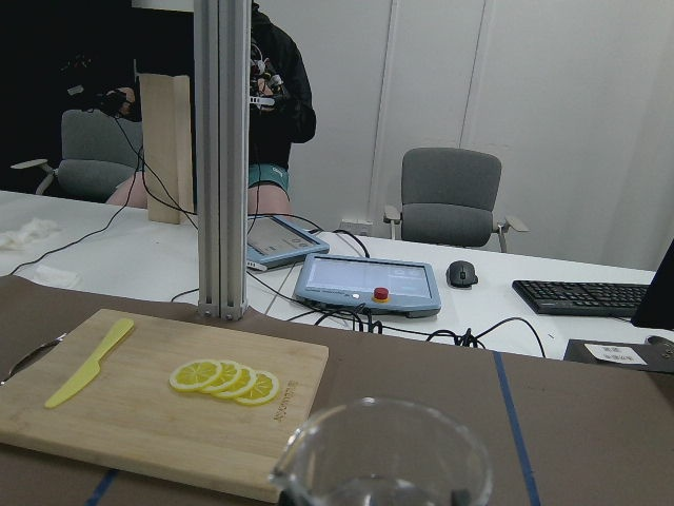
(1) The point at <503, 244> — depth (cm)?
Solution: 214.0 cm
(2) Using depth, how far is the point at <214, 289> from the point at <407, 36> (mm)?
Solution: 2015 mm
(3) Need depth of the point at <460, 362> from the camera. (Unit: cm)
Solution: 66.9 cm
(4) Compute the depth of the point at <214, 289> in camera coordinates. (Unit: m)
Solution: 0.695 m
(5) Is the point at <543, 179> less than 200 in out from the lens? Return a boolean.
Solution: true
